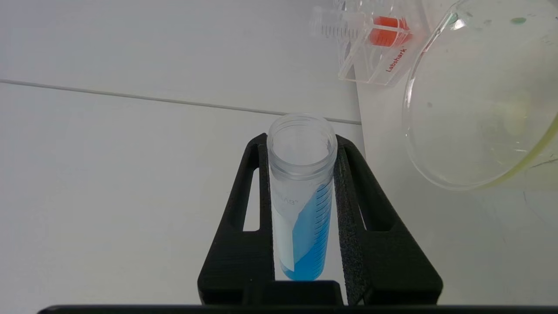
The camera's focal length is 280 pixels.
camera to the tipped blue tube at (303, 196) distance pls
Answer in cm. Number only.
12.5
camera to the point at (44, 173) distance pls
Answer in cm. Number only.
34.0
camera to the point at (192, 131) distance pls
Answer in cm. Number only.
39.9
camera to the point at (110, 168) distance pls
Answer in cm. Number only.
35.7
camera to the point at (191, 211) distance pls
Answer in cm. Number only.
35.2
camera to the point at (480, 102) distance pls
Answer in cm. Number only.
13.4
